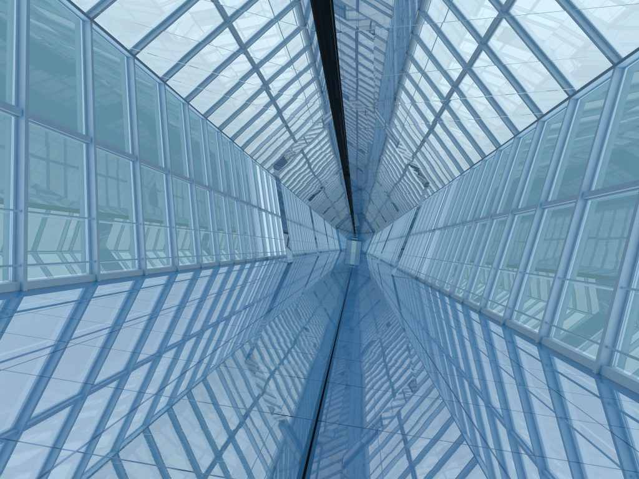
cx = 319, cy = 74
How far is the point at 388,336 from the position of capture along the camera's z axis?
6.61 metres

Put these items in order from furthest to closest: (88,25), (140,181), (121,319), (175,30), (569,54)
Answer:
1. (140,181)
2. (88,25)
3. (175,30)
4. (569,54)
5. (121,319)

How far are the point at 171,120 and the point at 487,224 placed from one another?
24.3 metres

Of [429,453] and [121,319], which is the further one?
[121,319]

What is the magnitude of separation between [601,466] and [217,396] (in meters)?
2.29

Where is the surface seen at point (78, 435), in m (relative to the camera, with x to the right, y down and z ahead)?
(-1.15, 1.72, 2.52)

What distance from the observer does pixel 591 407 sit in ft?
14.1

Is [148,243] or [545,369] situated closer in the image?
[545,369]

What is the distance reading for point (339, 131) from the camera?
1324 cm

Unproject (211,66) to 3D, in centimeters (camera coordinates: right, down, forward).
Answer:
(-213, -17, 1039)

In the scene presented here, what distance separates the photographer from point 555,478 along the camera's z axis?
2725 millimetres

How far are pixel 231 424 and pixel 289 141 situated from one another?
13625 millimetres

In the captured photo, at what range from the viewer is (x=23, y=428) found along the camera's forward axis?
2.52 meters

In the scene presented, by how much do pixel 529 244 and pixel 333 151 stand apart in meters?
6.56

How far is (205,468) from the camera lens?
2.34m

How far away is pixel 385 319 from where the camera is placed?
8280mm

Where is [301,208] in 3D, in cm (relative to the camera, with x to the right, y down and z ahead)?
(-151, 1093, 4337)

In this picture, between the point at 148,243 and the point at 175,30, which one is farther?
the point at 148,243

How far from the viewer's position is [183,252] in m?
27.5

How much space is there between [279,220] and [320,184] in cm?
320

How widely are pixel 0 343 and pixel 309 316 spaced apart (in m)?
4.40

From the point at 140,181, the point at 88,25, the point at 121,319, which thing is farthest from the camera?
the point at 140,181

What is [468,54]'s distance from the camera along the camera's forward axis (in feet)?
25.9
